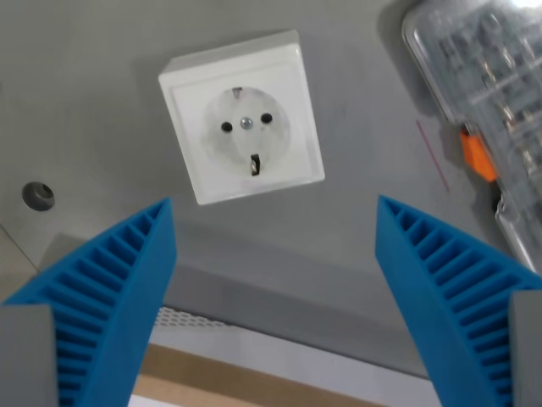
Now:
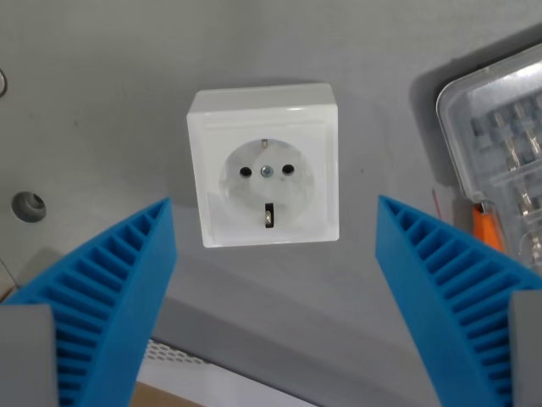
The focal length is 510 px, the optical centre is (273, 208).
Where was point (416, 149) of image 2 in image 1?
[393, 82]
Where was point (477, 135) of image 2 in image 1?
[447, 56]
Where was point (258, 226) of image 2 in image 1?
[245, 176]
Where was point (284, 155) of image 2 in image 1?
[260, 104]
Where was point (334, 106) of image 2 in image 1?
[298, 44]
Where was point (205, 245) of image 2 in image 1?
[198, 202]
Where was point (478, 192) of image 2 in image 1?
[460, 115]
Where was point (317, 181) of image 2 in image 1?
[292, 122]
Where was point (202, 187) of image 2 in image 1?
[185, 146]
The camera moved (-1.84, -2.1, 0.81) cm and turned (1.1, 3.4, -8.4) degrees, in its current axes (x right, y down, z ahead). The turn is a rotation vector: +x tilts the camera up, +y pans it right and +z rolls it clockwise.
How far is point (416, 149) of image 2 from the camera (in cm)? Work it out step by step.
Same point in image 1: (393, 82)
Lens distortion: small
Without the rotation = (393, 82) rotated by (-1.1, -3.4, 8.4) degrees = (377, 110)
Shift in x = 377 − 416 = -39 px
Pixels from centre = 377 − 273 = 104 px
Depth = (focal length × move right − pixels from centre × move ahead) / shift = (510 × (-1.84) − 104 × 0.81) / (-39) = (-938.4 − 84.24) / (-39) = -1022.64 / (-39) = 26.2 cm
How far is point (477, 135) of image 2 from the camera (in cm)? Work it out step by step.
Same point in image 1: (447, 56)
Lens distortion: small
Without the rotation = (447, 56) rotated by (-1.1, -3.4, 8.4) degrees = (432, 94)
Shift in x = 432 − 477 = -45 px
Pixels from centre = 432 − 273 = 159 px
Depth = (focal length × move right − pixels from centre × move ahead) / shift = (510 × (-1.84) − 159 × 0.81) / (-45) = (-938.4 − 128.79) / (-45) = -1067.19 / (-45) = 23.7 cm
